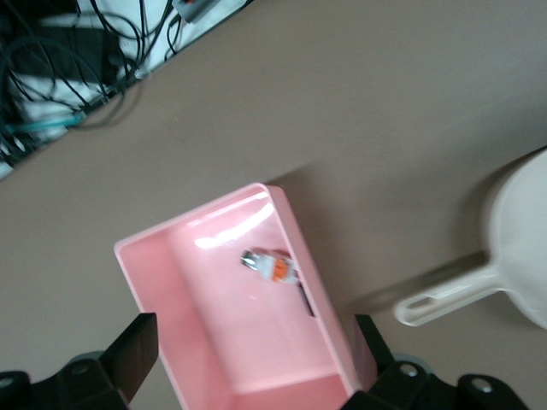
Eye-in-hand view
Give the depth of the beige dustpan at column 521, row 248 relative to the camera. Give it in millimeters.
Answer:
about 419 mm
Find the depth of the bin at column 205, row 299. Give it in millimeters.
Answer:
about 546 mm
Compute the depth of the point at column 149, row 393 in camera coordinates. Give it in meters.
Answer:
about 0.598 m
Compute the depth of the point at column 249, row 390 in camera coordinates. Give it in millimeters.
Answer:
about 545 mm
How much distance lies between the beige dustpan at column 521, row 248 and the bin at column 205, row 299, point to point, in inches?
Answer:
about 18.1 in
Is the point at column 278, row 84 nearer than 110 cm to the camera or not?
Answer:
yes
